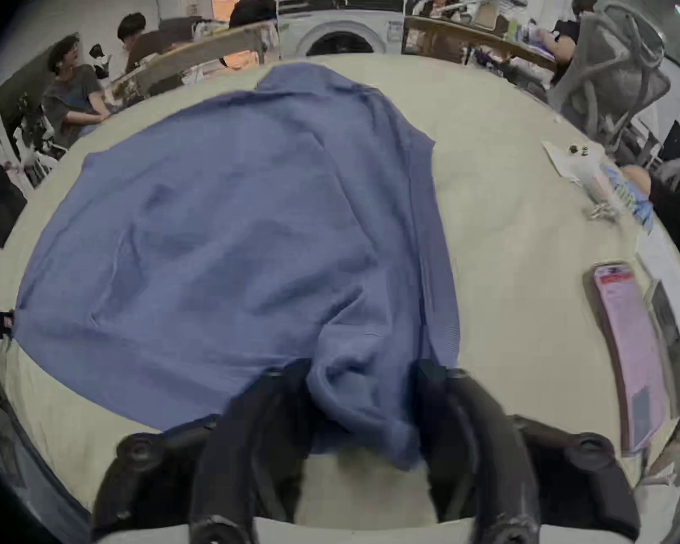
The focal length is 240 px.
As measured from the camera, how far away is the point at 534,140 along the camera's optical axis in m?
0.218

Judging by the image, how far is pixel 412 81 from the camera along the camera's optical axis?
32.9cm

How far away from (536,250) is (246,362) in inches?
7.70

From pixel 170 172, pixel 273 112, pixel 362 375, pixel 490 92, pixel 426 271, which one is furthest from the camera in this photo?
pixel 490 92

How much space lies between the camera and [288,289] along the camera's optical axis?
121mm

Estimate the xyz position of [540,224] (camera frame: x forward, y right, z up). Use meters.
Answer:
(0.144, 0.159, 0.037)

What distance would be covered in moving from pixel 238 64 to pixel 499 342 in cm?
187.2

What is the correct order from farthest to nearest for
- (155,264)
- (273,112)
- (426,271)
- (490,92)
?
(490,92)
(273,112)
(155,264)
(426,271)

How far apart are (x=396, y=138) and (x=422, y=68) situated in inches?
18.29

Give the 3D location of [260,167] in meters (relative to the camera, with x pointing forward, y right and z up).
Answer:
(0.191, -0.071, 0.090)

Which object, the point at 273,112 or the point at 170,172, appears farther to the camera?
the point at 273,112

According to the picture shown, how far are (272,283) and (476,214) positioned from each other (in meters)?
0.146

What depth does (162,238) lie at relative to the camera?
0.514 feet

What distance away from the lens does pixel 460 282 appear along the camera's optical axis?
127 mm

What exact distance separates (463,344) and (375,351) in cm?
4.9

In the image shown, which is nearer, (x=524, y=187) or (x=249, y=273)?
(x=249, y=273)

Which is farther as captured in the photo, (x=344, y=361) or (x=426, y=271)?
(x=426, y=271)

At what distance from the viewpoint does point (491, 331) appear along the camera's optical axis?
11.0cm

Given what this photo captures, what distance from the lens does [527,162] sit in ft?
0.616

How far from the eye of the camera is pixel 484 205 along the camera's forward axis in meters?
0.157

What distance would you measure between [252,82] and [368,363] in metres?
0.601

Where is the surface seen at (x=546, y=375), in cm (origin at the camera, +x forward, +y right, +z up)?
(9.1, 11.2, -6.1)

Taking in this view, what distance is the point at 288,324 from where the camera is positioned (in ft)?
0.373
